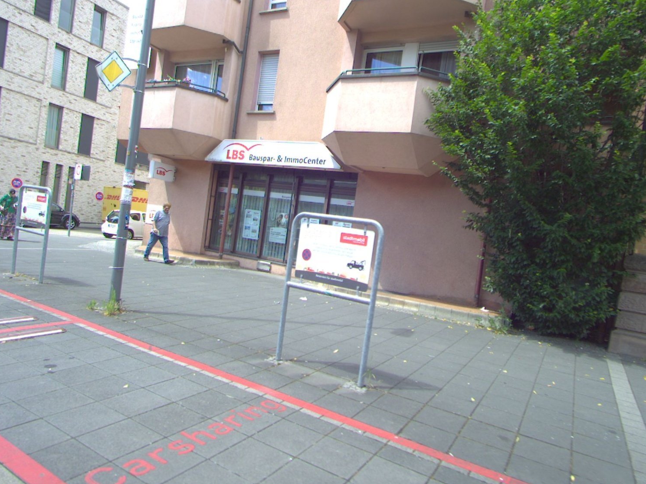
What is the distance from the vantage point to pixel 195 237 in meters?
13.5

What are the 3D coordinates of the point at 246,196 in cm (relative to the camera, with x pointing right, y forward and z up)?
(-239, 1347, 136)

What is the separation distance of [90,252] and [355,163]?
27.3ft

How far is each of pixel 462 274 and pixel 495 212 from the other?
211cm

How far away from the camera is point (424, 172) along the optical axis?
947 centimetres

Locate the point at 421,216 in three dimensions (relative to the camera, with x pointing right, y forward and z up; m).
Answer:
(2.33, 10.06, 0.58)

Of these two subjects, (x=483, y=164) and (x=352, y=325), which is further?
(x=483, y=164)

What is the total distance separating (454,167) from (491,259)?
2131mm

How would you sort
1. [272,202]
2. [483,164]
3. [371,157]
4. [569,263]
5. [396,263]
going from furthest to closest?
[272,202] → [396,263] → [371,157] → [483,164] → [569,263]

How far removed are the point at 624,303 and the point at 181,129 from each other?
10928mm

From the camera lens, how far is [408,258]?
33.4ft

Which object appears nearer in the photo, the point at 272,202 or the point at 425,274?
the point at 425,274

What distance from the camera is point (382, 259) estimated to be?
13.8ft

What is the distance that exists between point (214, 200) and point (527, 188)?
9.60 m

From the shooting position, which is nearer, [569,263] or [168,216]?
[569,263]

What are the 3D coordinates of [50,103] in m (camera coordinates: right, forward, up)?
(-16.08, 25.71, 7.88)

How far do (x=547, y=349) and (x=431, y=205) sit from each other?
422 cm

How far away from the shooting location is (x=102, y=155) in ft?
95.0

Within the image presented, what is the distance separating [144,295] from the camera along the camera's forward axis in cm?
746

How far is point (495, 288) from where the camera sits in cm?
815

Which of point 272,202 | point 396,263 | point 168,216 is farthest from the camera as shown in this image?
point 272,202

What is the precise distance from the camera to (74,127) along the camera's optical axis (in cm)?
2715

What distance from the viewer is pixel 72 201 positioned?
90.5 ft
